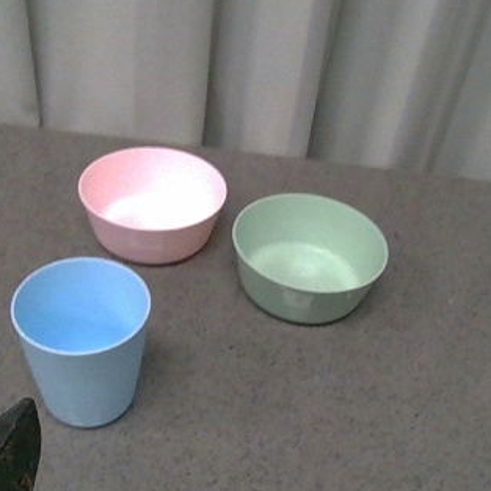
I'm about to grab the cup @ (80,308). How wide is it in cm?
6.3 cm
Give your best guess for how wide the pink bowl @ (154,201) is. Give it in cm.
11.3 cm
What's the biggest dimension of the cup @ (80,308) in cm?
10.1 cm
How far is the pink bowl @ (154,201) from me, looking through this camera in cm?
56.0 cm
